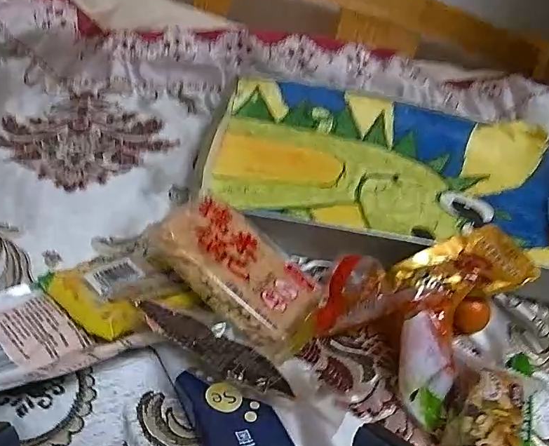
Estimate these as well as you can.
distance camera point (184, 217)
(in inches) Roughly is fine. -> It's about 11 inches away.
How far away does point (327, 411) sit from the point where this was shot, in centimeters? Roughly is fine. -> Around 24 centimeters.
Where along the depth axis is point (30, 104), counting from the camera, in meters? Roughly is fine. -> About 0.48 meters from the camera.
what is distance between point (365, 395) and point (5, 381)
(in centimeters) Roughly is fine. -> I'd say 18 centimeters.
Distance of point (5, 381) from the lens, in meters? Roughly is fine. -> Somewhere near 0.20 meters.
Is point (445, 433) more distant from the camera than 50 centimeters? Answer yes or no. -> no
